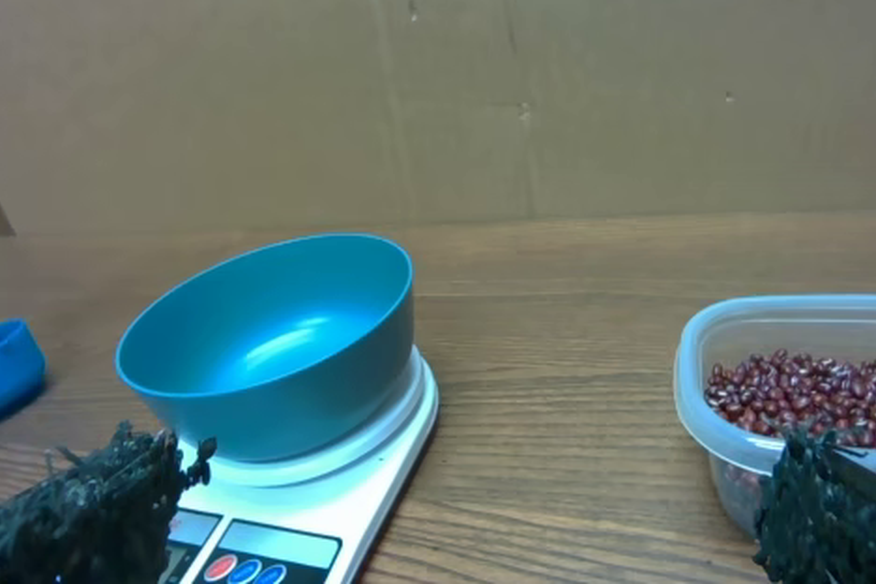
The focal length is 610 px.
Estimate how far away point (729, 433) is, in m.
0.25
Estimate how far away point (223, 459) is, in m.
0.33
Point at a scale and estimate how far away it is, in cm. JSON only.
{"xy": [281, 525], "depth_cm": 30.4}
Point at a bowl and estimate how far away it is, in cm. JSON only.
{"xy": [264, 352], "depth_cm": 41.0}
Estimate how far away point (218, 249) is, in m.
0.73
